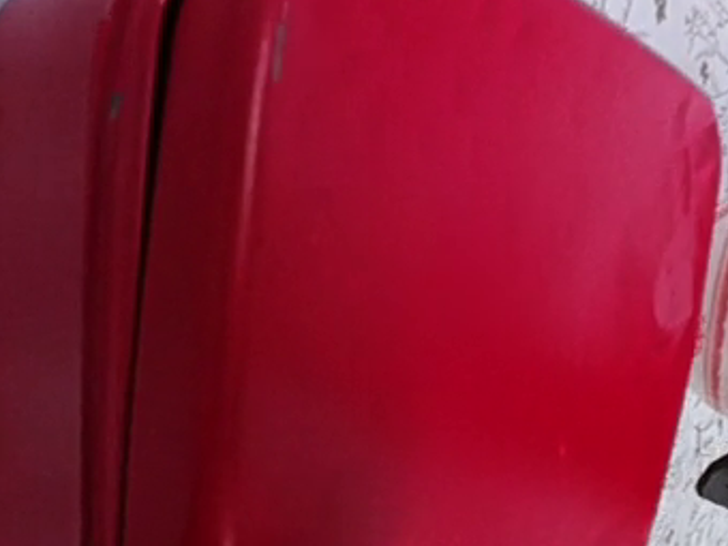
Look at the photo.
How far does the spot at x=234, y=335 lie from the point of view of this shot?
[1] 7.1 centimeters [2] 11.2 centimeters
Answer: 1
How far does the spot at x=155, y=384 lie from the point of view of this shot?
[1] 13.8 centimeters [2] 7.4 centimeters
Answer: 2
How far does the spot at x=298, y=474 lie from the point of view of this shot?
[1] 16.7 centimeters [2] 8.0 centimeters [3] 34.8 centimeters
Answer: 2
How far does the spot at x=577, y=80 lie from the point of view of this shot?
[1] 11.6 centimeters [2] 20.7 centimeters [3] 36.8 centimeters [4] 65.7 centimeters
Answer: 1
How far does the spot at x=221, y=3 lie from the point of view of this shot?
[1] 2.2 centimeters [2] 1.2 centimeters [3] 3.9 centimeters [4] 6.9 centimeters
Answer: 4
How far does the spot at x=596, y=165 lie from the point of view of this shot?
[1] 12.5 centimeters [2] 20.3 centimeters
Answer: 1
